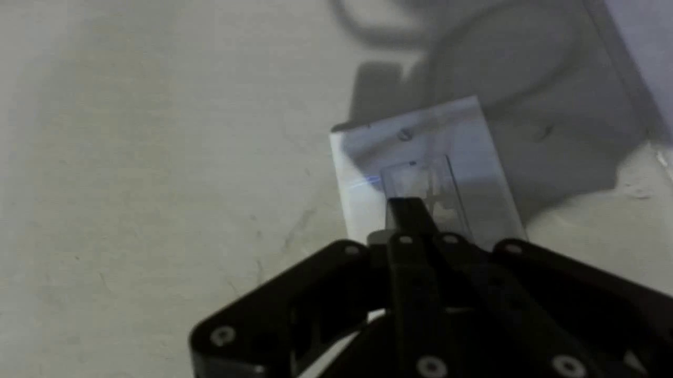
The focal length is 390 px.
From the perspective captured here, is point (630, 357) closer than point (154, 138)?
Yes

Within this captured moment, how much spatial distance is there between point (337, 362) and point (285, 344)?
1.3 centimetres

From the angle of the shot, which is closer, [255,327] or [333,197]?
[255,327]

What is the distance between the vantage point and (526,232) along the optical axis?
18.5 cm

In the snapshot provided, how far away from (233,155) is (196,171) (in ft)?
0.079

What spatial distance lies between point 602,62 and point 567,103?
0.096ft

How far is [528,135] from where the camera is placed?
198mm

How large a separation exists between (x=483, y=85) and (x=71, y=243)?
0.830 ft

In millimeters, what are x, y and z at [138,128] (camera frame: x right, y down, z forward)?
(-124, -39, 238)

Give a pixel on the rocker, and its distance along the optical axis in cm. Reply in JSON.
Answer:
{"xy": [415, 176], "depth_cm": 19.8}

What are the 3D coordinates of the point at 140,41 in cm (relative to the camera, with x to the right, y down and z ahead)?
(-12.8, -9.7, 24.9)

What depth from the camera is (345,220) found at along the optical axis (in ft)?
0.664

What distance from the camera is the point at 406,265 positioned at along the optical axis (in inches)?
4.15

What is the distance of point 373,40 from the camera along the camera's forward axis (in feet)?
0.738

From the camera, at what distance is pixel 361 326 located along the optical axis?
12.0 centimetres

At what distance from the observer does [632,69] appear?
0.639 ft

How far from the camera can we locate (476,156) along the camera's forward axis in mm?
194
